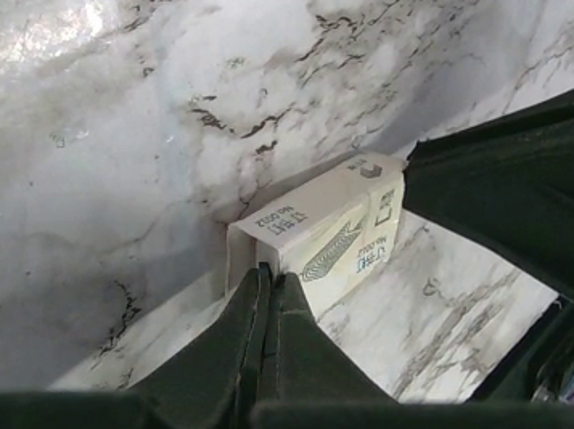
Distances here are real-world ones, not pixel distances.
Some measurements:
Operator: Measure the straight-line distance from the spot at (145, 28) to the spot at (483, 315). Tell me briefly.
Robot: My estimate is 258 mm.
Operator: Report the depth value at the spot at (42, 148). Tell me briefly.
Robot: It's roughly 112 mm from the lens.
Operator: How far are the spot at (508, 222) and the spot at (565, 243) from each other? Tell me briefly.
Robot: 15 mm
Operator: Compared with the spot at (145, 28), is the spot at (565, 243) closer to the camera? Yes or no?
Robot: No
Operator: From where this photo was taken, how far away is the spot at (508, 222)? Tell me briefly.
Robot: Roughly 168 mm.
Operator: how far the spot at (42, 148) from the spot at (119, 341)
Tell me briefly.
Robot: Best guess: 52 mm.
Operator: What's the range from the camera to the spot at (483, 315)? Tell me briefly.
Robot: I'd say 324 mm.
